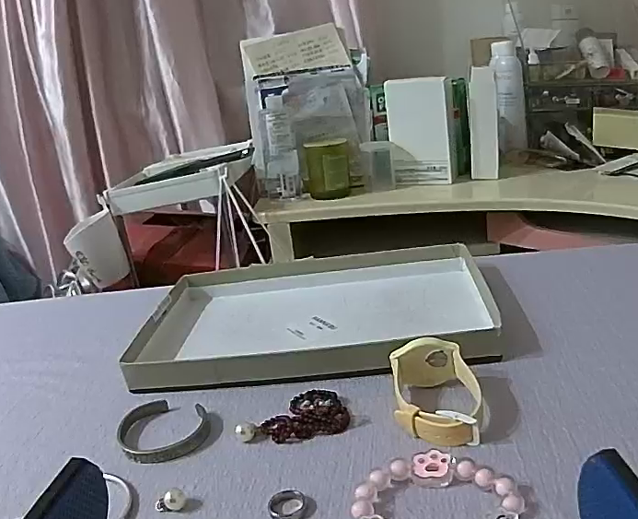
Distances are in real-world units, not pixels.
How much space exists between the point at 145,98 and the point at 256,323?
92.2cm

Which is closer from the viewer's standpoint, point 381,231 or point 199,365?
point 199,365

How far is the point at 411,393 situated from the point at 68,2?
1.20m

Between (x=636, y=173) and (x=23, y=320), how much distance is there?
100.8 centimetres

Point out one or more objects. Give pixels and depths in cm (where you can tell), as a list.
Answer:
- ring (291, 507)
- grey shallow tray (309, 367): 41.3 cm
- pearl pendant (173, 501): 29.9 cm
- cluttered cream desk (576, 196): 82.8 cm
- pink bead bracelet (438, 507)
- yellow watch (435, 392): 37.8 cm

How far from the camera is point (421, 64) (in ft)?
4.07

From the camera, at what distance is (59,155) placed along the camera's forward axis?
1243 millimetres

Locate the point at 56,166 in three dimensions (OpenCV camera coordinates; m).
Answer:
(-0.641, -0.234, 1.275)

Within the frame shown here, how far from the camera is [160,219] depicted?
1149 millimetres

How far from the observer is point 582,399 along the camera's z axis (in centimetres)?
33.9

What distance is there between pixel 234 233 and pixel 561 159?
2.058 feet

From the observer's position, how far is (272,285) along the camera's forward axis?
1.947ft

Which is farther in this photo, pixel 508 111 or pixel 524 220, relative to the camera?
pixel 508 111

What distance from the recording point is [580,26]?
1120 mm

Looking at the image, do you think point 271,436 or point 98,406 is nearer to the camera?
point 271,436

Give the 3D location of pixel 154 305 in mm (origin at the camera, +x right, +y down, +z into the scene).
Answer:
(-183, 49, 613)

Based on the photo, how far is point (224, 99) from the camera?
1.24 m

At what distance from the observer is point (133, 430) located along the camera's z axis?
15.24 inches
